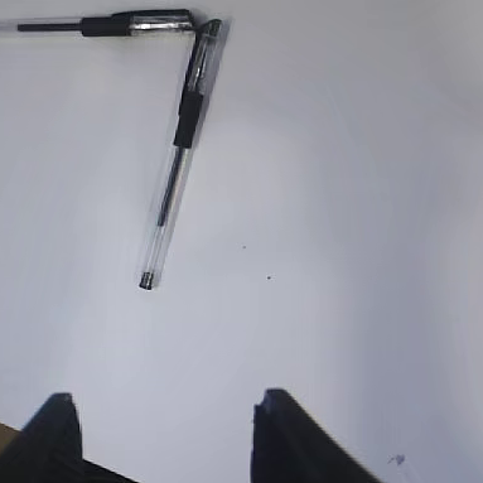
Determine the lateral and vertical displacement of the end effector required to align it with the pen located at 135,22 in the gripper's own frame. (Unit: centimetres)
=> 1 to the left, then 6 up
From the fingertips, how far forward (along the gripper axis) is the pen located at 135,22? (Unit: centimetres) Leave out the unit.
=> 27
